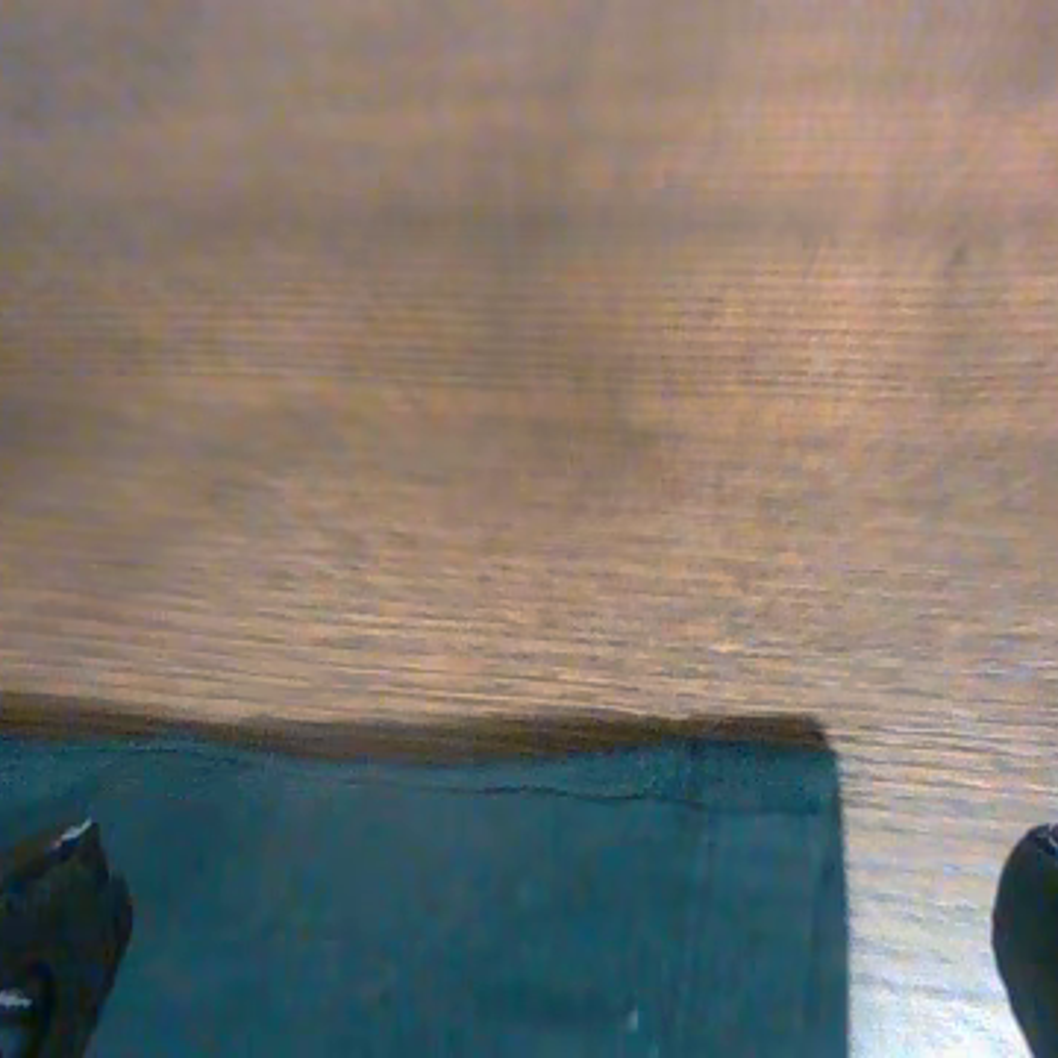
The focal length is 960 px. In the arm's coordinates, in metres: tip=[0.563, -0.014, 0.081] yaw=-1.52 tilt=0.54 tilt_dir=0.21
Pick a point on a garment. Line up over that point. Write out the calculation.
Garment: at (577, 900)
Where the gripper would land: (601, 757)
Gap right in the image ~ -0.004 m
Gap up in the image ~ -0.027 m
Image right, in the arm's axes = (cos(yaw), sin(yaw)) = (cos(-1.52), sin(-1.52)) = (0.051, -0.999)
Image up, in the arm's axes = (-sin(yaw), cos(yaw)) = (0.999, 0.051)
Move = gap right * image right + gap up * image up = -0.004 * (0.051, -0.999) + (-0.027) * (0.999, 0.051) = (-0.027, 0.003) m
New position = tip + move = (0.563, -0.014) + (-0.027, 0.003) = (0.536, -0.011) m
Length of the move = sqrt((-0.027)**2 + 0.003**2) = 0.027 m
Lined up already (within 0.02 m)? 0.027 >= 0.02, so no
